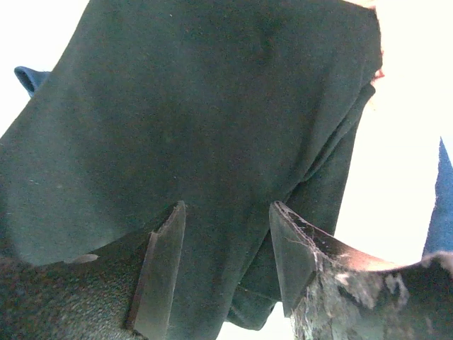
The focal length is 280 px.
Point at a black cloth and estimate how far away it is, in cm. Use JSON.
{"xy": [222, 106], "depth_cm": 14.7}
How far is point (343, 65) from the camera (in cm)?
12.9
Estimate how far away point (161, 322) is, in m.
0.101
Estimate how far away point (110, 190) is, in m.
0.146
